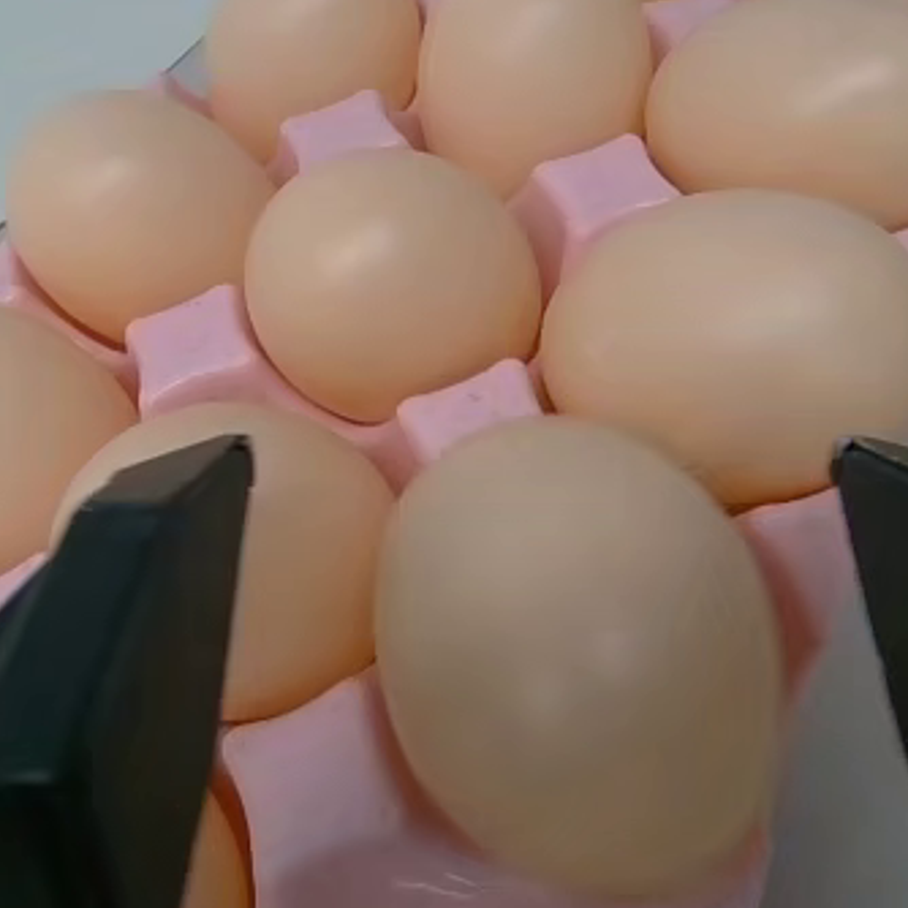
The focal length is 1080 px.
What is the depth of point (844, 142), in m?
0.14
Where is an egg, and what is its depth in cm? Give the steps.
Location: (577, 632)
Edges: (379, 655), (776, 655)
Size in the image = 776 − 379 = 397 px
Real size ≈ 4.0 cm
Distance from the camera = focal length × real size / size in the image = 1080 × 4.0 / 397 = 10.9 cm
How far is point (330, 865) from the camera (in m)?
0.11
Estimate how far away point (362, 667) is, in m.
0.12
